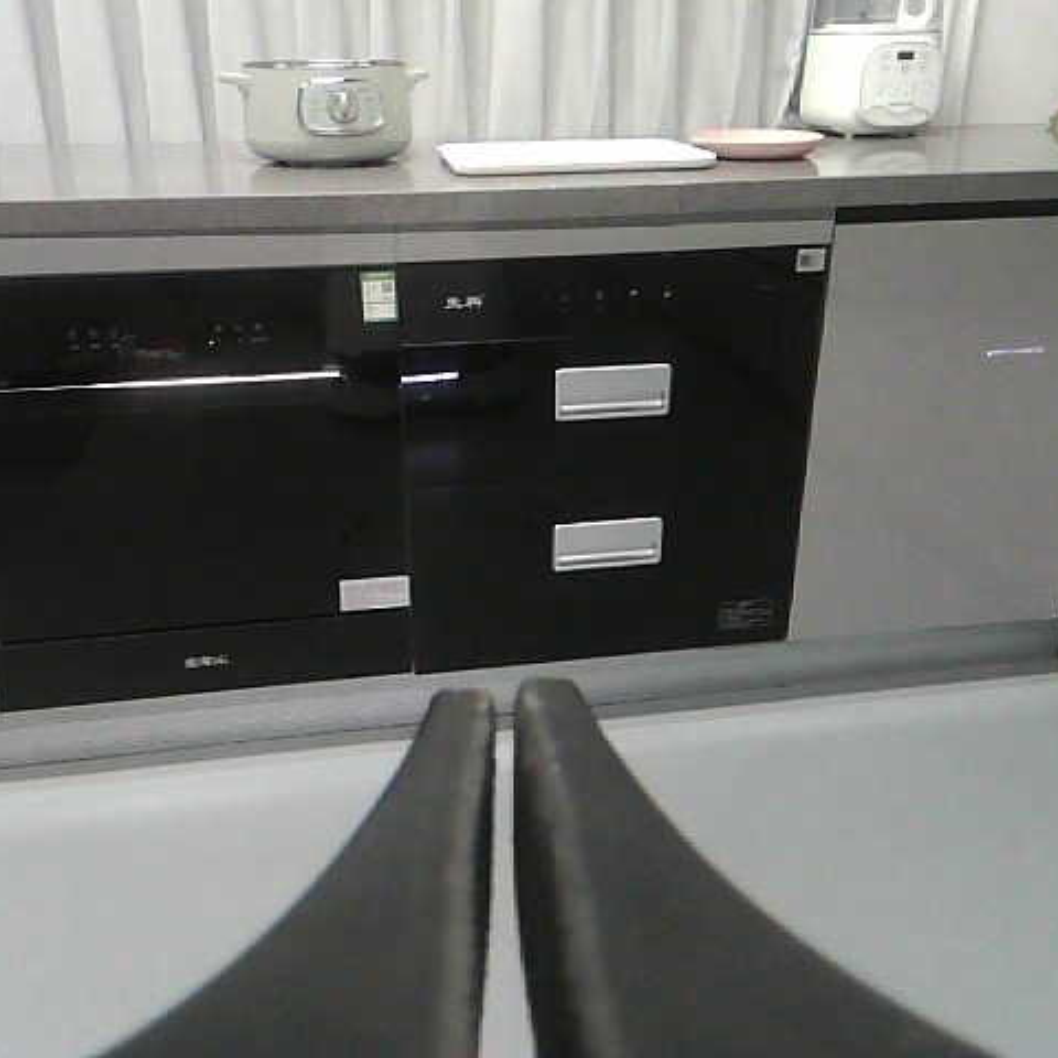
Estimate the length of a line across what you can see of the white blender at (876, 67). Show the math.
Real span ≈ 21.8 cm
Endpoints: (805, 67), (940, 67)
Span in pixels = 940 - 805 = 135 px
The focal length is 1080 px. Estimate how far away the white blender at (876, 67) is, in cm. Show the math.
Distance = focal length * real span / span in pixels = 1080 * 21.8 / 135 = 174.4 cm
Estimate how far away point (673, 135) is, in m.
2.002
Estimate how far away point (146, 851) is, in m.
1.444
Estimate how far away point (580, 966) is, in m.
0.067
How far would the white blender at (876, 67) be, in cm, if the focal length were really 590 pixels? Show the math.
Distance = focal length * real span / span in pixels = 590 * 21.8 / 135 = 95.3 cm
